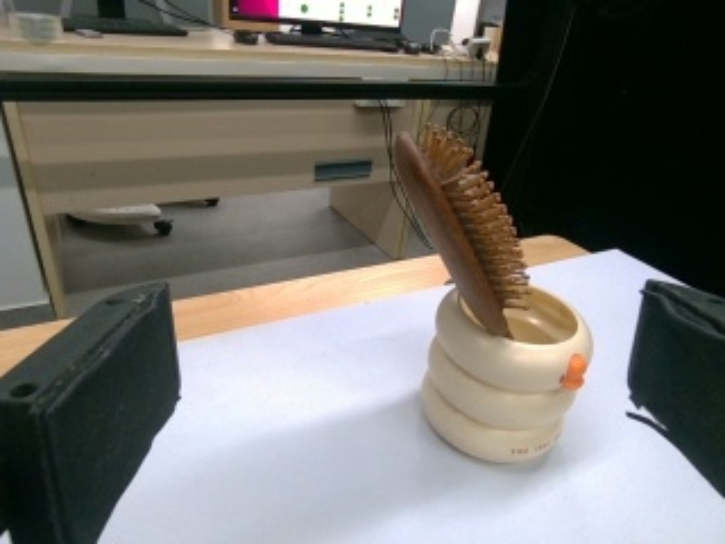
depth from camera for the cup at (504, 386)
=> 30.6 cm
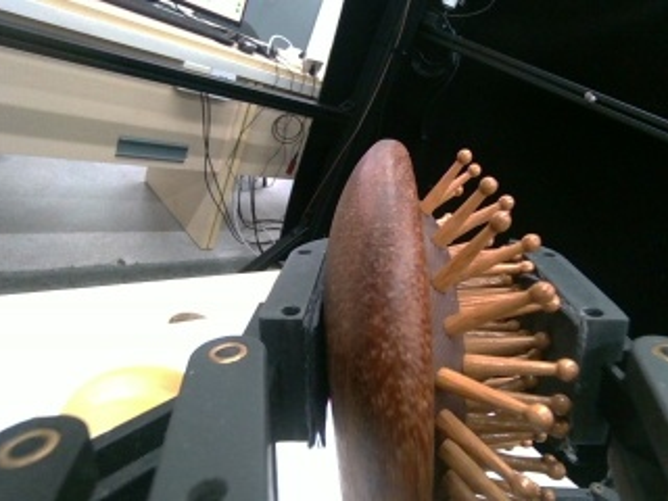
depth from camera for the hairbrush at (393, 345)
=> 7.0 cm
